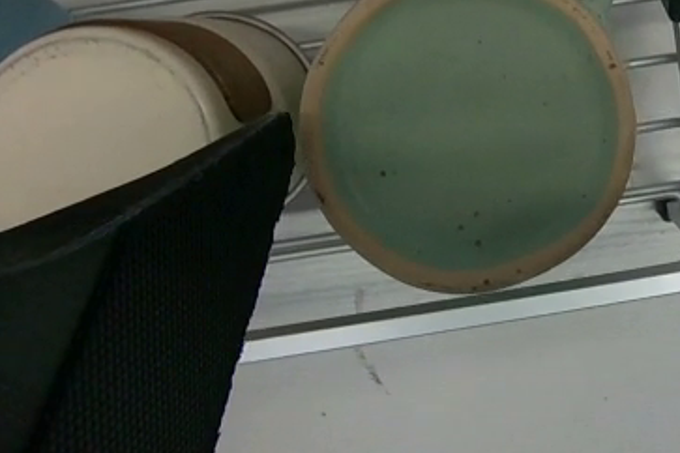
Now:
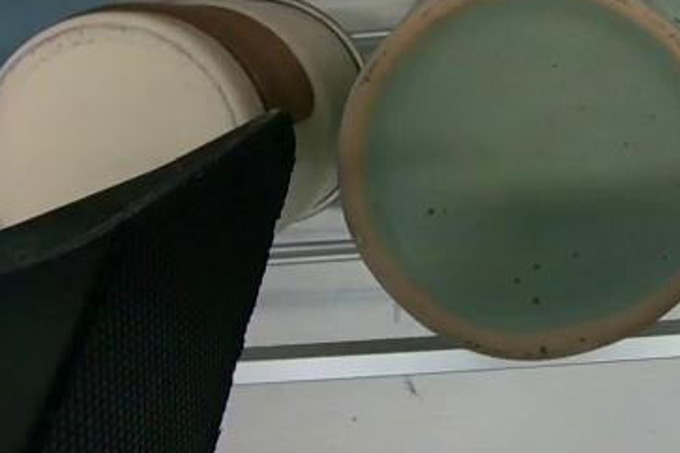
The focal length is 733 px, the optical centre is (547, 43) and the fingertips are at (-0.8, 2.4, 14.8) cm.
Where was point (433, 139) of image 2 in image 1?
[381, 111]
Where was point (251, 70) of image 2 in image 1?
[214, 71]
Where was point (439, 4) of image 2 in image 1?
out of view
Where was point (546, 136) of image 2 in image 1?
[476, 101]
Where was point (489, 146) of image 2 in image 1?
[429, 114]
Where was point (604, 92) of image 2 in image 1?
[522, 61]
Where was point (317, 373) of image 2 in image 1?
[287, 346]
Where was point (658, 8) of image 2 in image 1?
out of view
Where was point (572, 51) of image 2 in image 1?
[493, 28]
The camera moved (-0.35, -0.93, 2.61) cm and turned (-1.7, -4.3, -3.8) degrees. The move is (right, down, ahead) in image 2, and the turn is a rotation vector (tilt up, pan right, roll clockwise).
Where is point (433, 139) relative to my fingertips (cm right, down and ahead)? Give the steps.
Match in image 1: (381, 111)
Lens distortion: small
Without the rotation = (381, 111) rotated by (1.7, 4.3, 3.8) degrees = (435, 79)
Shift in y = 79 - 139 = -60 px
Pixels from centre = 79 - 43 = 36 px
Depth = (focal length × move down - pixels from centre × move ahead) / shift = (733 × (-0.93) - 36 × 2.61) / (-60) = (-681.69 - 93.96) / (-60) = -775.65 / (-60) = 12.9 cm
Right of the camera = (x - centre x) × depth / focal length = (433 - 547) × 12.9 / 733 = -2.0 cm
Down from the camera = (y - centre y) × depth / focal length = (139 - 43) × 12.9 / 733 = 1.7 cm
Offset = (right, down, depth) - fingertips = (-2.0, 1.7, 12.9) - (-0.8, 2.4, 14.8) = (-1.2, -0.7, -1.9) cm
Between the fingers? no
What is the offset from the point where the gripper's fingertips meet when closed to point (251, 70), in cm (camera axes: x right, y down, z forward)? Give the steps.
Match in image 1: (214, 71)
Lens distortion: small
Without the rotation = (214, 71) rotated by (1.7, 4.3, 3.8) degrees = (278, 29)
Shift in y = 29 - 70 = -41 px
Pixels from centre = 29 - 43 = -14 px
Depth = (focal length × move down - pixels from centre × move ahead) / shift = (733 × (-0.93) - (-14) × 2.61) / (-41) = (-681.69 - (-36.54)) / (-41) = -645.15 / (-41) = 15.7 cm
Right of the camera = (x - centre x) × depth / focal length = (251 - 547) × 15.7 / 733 = -6.3 cm
Down from the camera = (y - centre y) × depth / focal length = (70 - 43) × 15.7 / 733 = 0.6 cm
Offset = (right, down, depth) - fingertips = (-6.3, 0.6, 15.7) - (-0.8, 2.4, 14.8) = (-5.5, -1.8, 0.9) cm
Between the fingers? no
